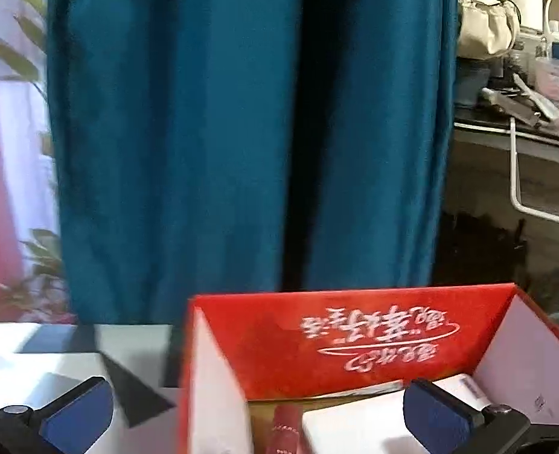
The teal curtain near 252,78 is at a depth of 39.8 centimeters.
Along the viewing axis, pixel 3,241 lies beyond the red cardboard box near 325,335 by 40.6 centimeters.
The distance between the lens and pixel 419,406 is 12.3 centimeters.
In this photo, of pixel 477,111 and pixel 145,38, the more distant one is pixel 477,111.
